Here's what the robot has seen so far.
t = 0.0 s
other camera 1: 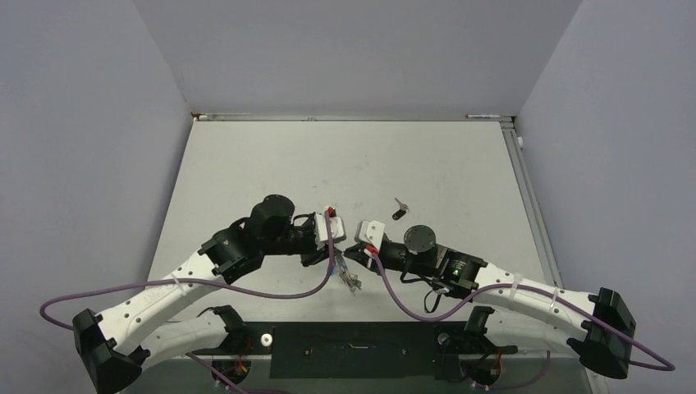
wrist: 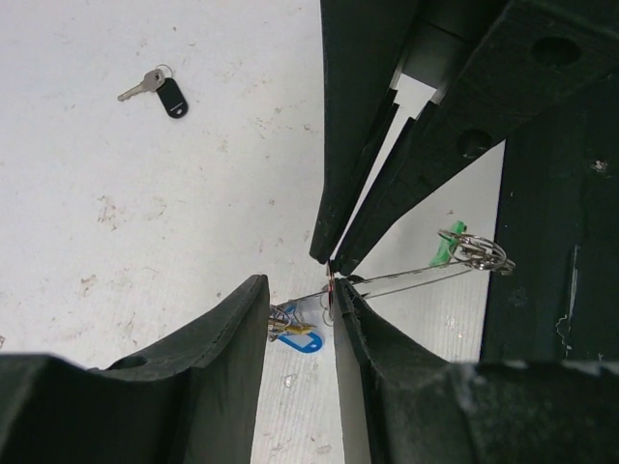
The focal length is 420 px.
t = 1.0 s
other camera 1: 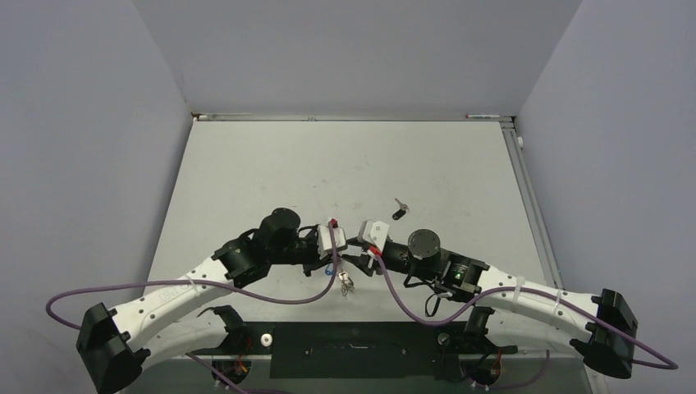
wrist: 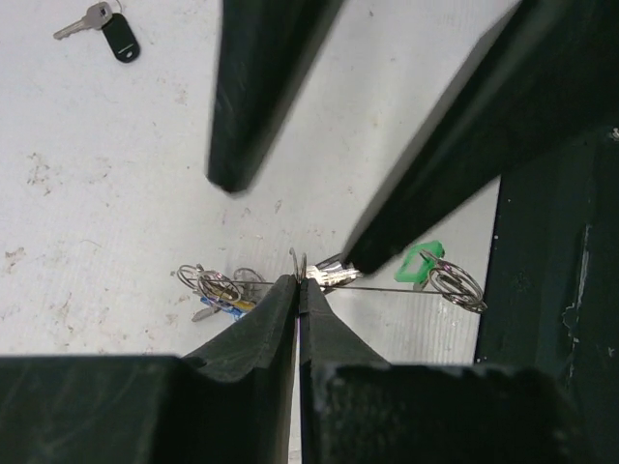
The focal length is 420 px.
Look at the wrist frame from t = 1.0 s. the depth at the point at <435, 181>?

7.3 centimetres

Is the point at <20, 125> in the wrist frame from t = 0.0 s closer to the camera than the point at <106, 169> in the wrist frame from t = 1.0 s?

No

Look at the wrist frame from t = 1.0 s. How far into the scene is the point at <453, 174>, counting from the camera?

7.1 centimetres

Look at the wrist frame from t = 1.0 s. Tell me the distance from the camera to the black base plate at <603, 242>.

28.9 centimetres

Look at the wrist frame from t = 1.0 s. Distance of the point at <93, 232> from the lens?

32.1 centimetres

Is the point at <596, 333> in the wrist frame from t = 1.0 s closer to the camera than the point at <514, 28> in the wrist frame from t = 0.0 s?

No

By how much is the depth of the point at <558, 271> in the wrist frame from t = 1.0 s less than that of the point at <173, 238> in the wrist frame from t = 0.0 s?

9.7 centimetres

